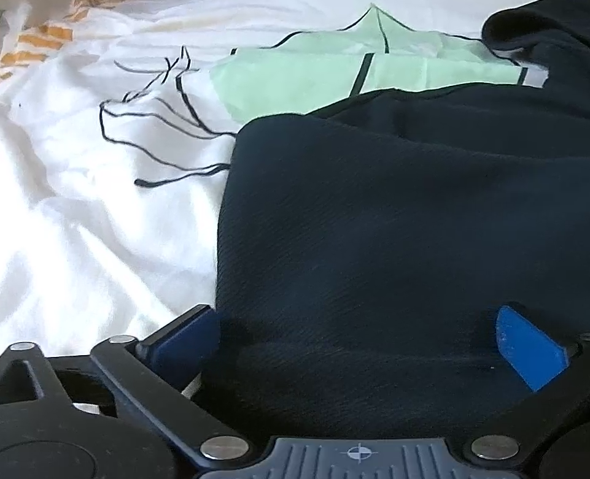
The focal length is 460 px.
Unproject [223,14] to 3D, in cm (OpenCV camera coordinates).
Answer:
(-8.0, -22.9, 42.6)

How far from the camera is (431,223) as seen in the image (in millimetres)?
155

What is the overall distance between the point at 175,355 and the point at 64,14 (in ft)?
2.094

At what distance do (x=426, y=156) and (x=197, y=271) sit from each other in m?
0.098

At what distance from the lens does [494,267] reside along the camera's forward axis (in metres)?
0.139

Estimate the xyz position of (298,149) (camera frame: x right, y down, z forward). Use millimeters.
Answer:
(1, -36, 183)

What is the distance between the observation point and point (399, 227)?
15.5 cm

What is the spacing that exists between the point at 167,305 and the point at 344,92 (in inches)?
6.78

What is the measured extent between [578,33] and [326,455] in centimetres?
33.8

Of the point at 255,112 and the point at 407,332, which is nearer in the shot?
the point at 407,332

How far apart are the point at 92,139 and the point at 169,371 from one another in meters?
0.172

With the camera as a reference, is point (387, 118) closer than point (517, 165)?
No

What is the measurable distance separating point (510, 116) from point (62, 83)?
0.330m

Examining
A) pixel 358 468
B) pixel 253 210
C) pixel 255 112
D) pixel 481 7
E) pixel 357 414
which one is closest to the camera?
pixel 358 468

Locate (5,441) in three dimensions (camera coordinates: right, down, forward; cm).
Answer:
(-4.9, 3.4, 5.9)

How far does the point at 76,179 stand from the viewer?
0.207m

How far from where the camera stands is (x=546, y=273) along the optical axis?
5.23 inches

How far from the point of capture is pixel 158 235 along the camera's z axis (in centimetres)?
17.3

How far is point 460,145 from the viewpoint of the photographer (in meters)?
0.199

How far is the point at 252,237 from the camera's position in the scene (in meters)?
0.158

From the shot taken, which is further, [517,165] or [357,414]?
[517,165]

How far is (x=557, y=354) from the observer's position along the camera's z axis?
88 millimetres

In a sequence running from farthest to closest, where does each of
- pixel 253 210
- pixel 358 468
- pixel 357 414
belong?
pixel 253 210 > pixel 357 414 > pixel 358 468
